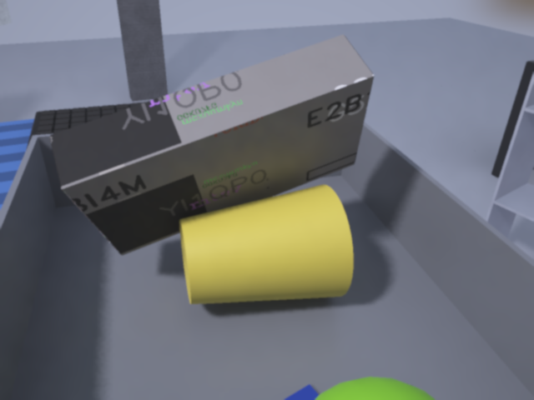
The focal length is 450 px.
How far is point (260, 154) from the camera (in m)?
0.280
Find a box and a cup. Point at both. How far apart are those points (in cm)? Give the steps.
Box: at (216, 143), depth ≈ 25.3 cm
Cup: at (269, 249), depth ≈ 27.7 cm
Difference in the image plane ≈ 6.9 cm
Depth difference = 27.7 - 25.3 = 2.4 cm
Straight-line distance = sqrt(difference in the image plane^2 + depth difference^2) = sqrt(6.9^2 + 2.4^2) = 7.3 cm
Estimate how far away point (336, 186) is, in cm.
47.3
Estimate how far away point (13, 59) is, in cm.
341.9
